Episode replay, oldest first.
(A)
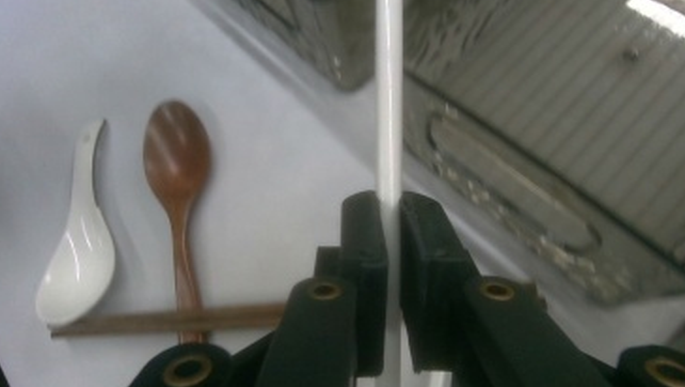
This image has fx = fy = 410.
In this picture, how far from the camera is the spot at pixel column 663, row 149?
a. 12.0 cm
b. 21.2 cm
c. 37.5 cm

b. 21.2 cm

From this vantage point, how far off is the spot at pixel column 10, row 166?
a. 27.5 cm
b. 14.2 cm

a. 27.5 cm

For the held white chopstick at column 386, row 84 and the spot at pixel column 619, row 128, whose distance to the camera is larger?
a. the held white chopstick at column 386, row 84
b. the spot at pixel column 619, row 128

b. the spot at pixel column 619, row 128

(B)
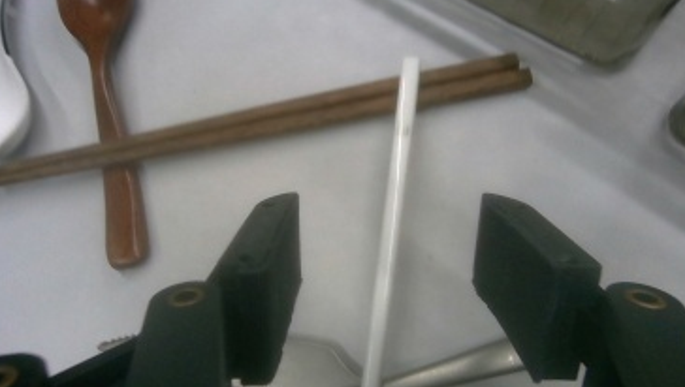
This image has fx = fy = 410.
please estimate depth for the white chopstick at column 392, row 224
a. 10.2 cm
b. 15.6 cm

b. 15.6 cm

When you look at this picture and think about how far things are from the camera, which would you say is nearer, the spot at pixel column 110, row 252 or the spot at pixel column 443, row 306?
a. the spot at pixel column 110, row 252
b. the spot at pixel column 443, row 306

b. the spot at pixel column 443, row 306

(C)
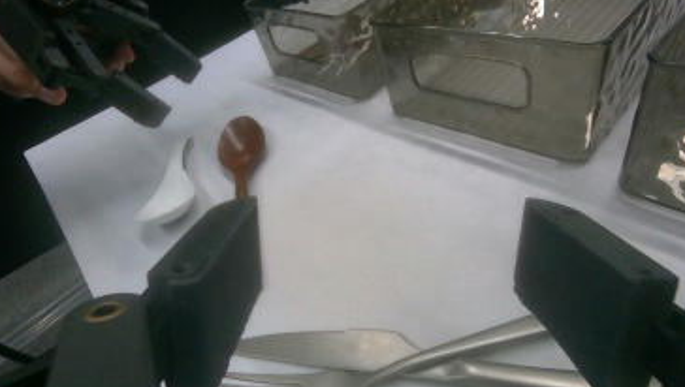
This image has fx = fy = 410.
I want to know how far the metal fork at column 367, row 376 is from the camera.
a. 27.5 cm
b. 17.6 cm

b. 17.6 cm

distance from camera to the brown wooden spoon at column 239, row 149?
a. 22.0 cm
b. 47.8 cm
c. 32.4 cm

c. 32.4 cm

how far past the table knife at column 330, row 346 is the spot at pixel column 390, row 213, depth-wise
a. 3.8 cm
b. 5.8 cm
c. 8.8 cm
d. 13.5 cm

b. 5.8 cm

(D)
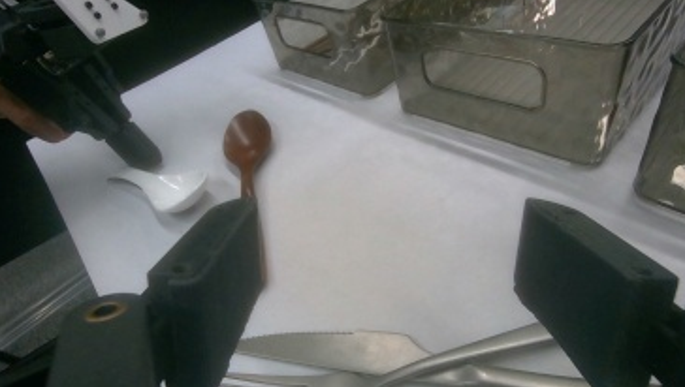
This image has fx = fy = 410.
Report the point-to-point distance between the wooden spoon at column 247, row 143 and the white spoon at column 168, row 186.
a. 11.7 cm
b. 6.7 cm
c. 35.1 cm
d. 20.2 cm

b. 6.7 cm

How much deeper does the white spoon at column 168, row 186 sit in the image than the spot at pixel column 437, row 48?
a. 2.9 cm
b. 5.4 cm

b. 5.4 cm

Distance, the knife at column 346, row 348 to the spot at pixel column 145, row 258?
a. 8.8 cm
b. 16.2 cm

b. 16.2 cm

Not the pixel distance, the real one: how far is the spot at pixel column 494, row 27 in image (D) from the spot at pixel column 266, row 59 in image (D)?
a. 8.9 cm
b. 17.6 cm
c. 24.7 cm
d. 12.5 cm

c. 24.7 cm

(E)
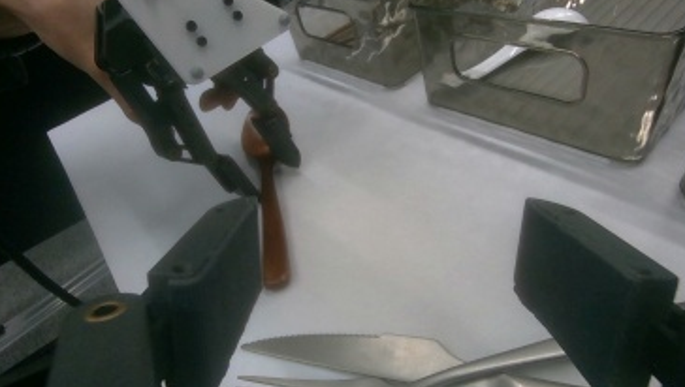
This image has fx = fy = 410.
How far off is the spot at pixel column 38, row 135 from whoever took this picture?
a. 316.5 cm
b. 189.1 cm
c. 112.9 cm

c. 112.9 cm

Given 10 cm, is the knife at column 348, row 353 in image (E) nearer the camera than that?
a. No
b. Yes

a. No

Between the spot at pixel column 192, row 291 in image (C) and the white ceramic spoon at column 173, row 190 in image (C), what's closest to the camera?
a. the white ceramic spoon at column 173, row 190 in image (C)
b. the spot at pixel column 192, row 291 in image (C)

b. the spot at pixel column 192, row 291 in image (C)

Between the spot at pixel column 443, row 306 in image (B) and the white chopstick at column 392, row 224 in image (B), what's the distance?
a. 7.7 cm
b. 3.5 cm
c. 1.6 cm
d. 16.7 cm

b. 3.5 cm

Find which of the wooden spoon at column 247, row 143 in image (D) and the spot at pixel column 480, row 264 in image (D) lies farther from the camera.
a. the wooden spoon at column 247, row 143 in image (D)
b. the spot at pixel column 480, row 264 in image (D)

a. the wooden spoon at column 247, row 143 in image (D)

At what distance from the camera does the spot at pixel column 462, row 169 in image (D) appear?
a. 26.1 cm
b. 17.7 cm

a. 26.1 cm

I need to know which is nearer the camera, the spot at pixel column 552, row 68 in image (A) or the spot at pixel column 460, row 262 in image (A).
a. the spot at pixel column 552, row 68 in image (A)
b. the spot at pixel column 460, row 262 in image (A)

b. the spot at pixel column 460, row 262 in image (A)

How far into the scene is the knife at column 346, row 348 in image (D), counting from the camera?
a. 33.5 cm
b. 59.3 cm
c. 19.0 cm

c. 19.0 cm

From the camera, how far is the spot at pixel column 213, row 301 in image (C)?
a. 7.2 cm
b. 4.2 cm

a. 7.2 cm

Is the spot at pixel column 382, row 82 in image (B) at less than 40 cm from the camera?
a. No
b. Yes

b. Yes

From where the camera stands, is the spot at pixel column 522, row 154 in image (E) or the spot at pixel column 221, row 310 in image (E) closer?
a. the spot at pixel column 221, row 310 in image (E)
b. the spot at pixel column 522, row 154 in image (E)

a. the spot at pixel column 221, row 310 in image (E)

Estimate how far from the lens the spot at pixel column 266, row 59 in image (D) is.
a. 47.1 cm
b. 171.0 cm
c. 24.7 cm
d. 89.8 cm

a. 47.1 cm

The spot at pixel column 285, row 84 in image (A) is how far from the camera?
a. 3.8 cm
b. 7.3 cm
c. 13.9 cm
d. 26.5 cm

d. 26.5 cm

